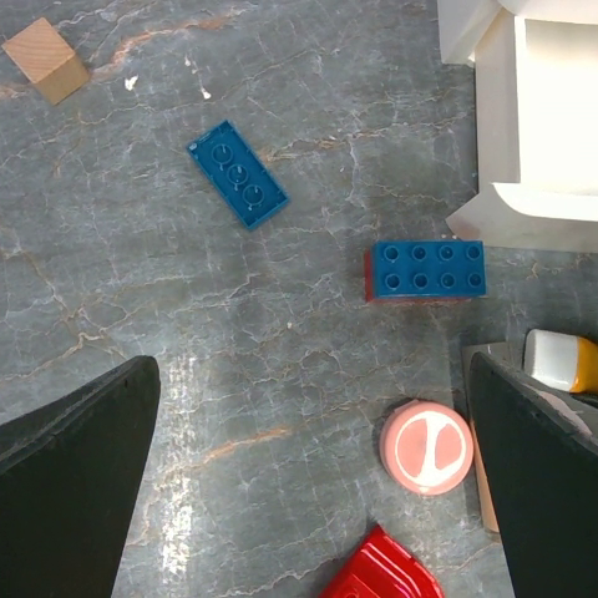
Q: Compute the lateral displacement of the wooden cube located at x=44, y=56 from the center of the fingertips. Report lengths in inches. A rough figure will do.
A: Left: 6 in.
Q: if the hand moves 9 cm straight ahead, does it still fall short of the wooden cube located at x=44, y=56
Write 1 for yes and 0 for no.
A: 1
